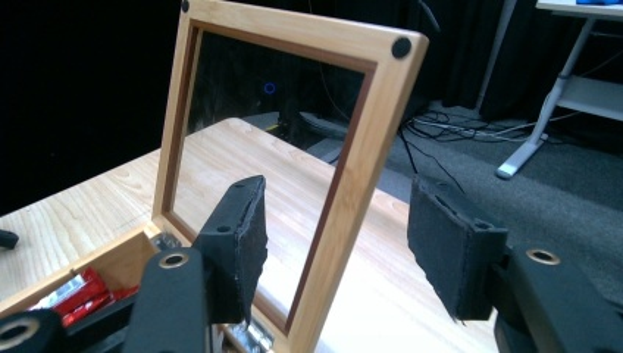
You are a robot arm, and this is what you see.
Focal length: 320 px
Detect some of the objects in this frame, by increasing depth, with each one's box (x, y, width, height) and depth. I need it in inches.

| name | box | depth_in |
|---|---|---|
| black plastic object | [122, 247, 90, 105] | 2.6 |
| black plastic object | [192, 175, 75, 149] | 3.4 |
| black plastic object | [407, 175, 100, 146] | 3.6 |
| black plastic object | [392, 37, 19, 22] | 6.4 |
| white desk | [497, 0, 126, 179] | 56.5 |

